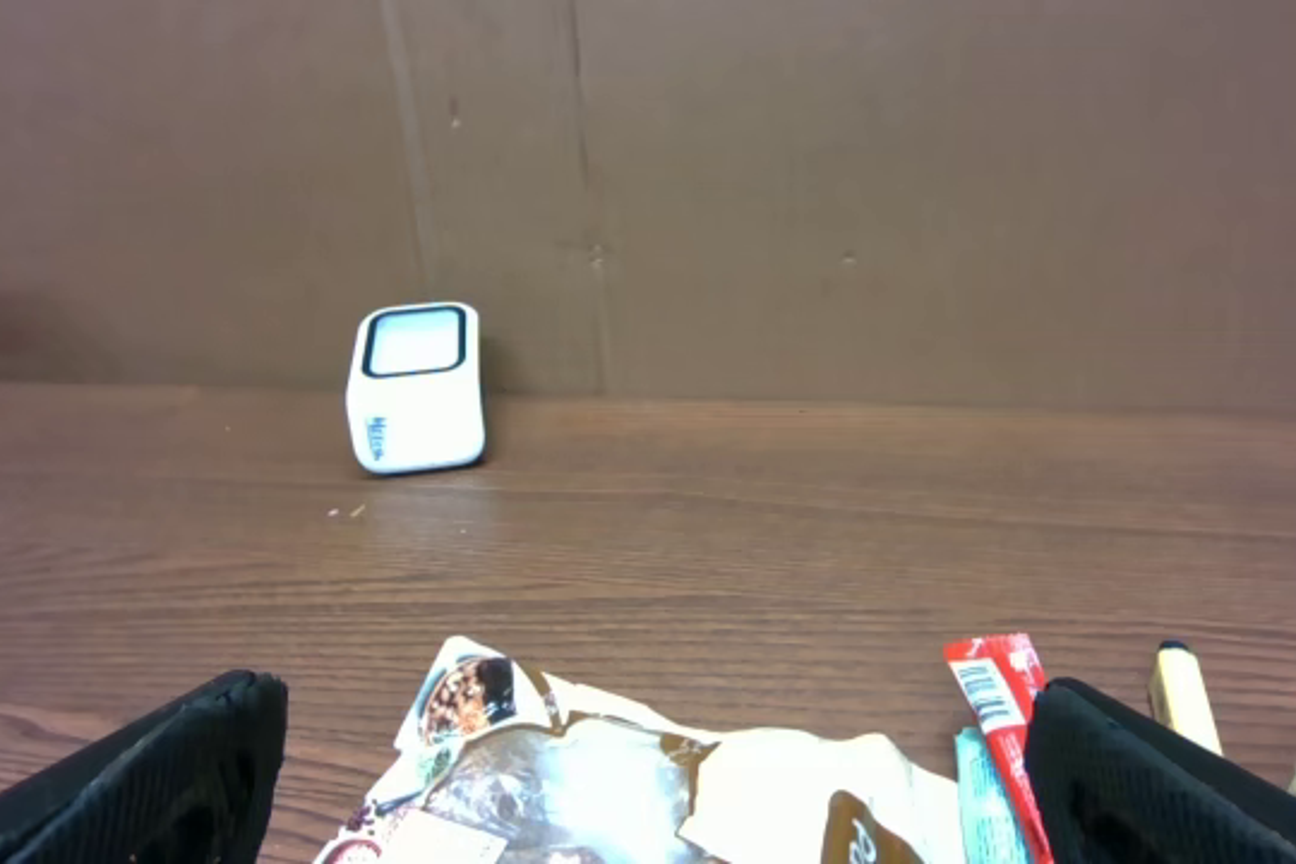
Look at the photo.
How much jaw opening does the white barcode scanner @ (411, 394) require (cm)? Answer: Around 8.8 cm, I'd say.
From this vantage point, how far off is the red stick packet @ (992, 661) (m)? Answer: The red stick packet @ (992, 661) sits about 0.297 m away.
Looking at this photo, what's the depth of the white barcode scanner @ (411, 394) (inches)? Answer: Estimated at 20.6 in.
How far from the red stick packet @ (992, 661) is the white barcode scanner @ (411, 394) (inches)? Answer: ~15.2 in
